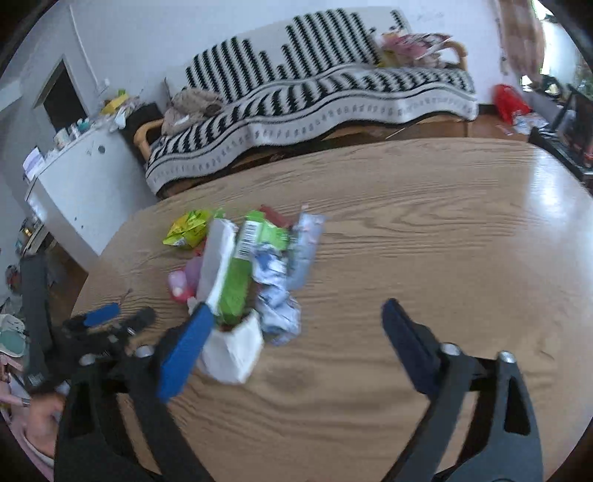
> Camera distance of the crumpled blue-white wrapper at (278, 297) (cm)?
20cm
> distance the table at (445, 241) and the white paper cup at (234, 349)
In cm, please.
23cm
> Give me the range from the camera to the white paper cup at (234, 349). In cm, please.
15cm
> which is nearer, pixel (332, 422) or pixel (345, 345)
Pixel (332, 422)
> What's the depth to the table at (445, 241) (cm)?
21cm
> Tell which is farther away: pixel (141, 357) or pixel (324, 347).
Pixel (324, 347)
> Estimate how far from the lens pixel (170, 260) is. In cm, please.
34cm
